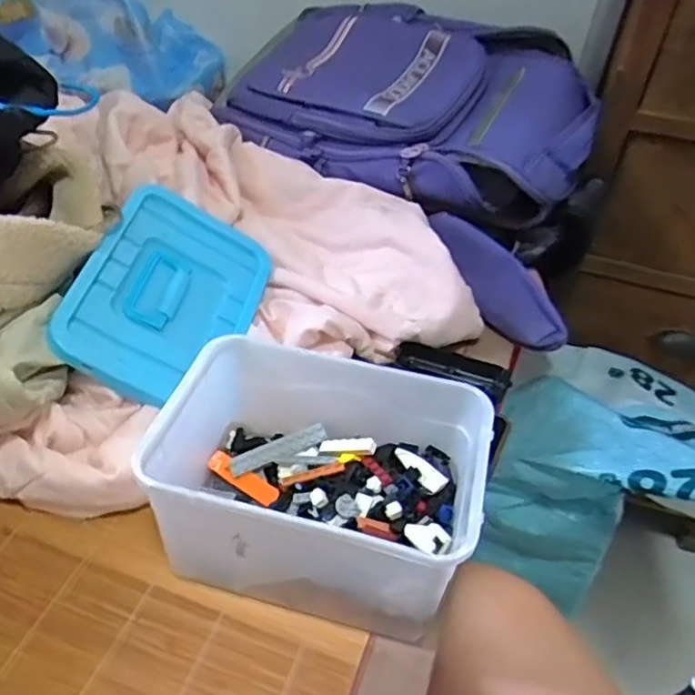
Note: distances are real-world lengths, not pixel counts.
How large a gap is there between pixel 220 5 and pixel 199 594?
103.3cm

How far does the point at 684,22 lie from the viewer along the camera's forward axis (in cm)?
55.8

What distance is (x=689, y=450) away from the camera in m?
0.56

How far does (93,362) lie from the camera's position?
1.662 ft

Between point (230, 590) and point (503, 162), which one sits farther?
point (503, 162)

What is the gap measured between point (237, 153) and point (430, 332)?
12.79 inches

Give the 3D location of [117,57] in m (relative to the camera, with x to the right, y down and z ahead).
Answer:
(-0.337, -0.425, 0.956)

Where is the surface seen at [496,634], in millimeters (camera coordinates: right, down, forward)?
(104, 200, 453)

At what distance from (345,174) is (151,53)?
1.282ft

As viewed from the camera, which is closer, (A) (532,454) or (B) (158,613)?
(B) (158,613)

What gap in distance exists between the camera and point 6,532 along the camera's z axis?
1.575 feet

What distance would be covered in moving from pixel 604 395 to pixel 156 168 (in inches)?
21.52

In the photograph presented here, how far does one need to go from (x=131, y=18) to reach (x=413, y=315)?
61.8 cm

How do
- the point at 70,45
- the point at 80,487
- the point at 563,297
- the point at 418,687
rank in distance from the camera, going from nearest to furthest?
the point at 418,687 → the point at 80,487 → the point at 563,297 → the point at 70,45

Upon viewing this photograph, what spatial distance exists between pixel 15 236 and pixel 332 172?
1.222ft

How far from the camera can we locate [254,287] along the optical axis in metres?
0.63

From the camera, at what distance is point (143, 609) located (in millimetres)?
445

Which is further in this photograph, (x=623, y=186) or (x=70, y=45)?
(x=70, y=45)

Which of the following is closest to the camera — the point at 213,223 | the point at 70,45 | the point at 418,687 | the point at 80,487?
the point at 418,687

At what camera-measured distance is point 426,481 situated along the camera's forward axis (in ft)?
1.55

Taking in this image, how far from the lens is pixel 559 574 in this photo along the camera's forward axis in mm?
706

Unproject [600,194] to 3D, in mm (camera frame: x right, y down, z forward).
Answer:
(266, -161, 683)

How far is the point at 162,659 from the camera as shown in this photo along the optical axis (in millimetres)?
421
